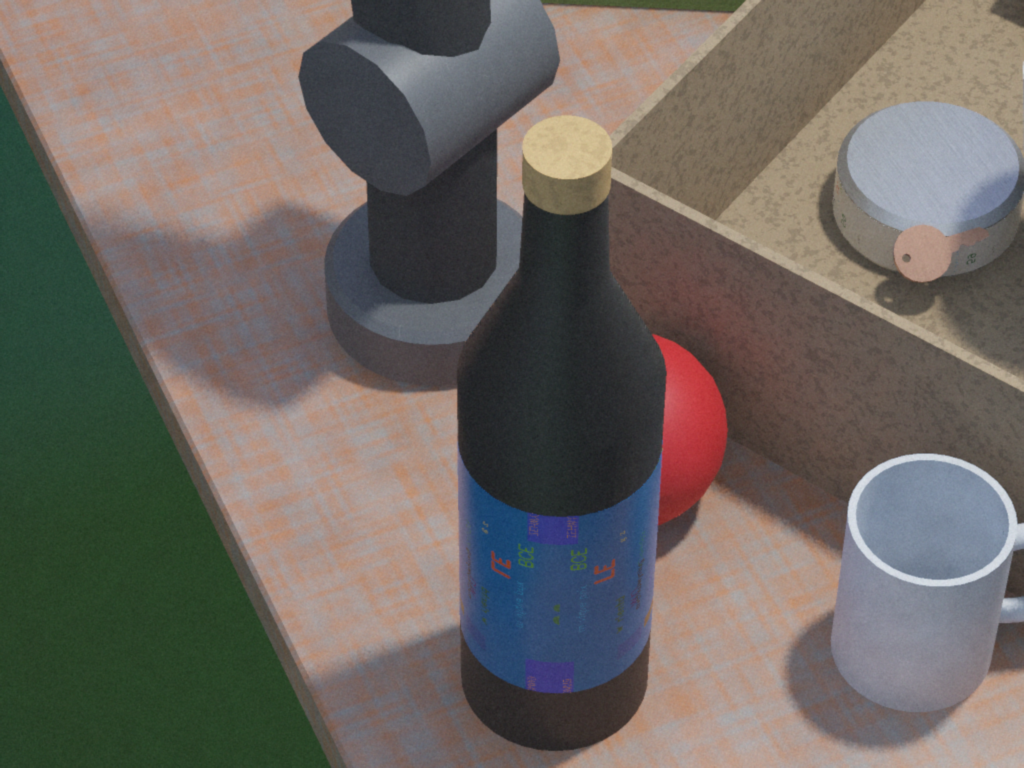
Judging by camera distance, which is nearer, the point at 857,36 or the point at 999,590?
the point at 999,590

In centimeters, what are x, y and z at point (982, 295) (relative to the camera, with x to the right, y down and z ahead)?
(21.0, -4.0, 142.3)

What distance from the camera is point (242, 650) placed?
7.531ft

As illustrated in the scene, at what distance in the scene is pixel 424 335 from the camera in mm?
1366

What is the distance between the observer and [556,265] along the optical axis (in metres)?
1.09

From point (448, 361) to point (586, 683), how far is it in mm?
197

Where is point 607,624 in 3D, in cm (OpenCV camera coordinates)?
(3.6, 9.1, 121.1)

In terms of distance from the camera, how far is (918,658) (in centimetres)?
125.2

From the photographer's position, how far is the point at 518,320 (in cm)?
111.1

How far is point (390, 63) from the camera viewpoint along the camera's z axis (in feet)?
4.14

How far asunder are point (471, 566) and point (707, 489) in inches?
6.07

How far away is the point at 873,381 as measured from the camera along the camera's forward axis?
1.29 metres

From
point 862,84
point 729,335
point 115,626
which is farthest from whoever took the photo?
point 115,626

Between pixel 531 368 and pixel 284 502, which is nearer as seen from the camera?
pixel 531 368

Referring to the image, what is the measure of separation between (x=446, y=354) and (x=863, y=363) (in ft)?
0.63

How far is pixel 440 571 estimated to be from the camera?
4.347 ft

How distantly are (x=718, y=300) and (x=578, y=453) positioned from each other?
0.681ft
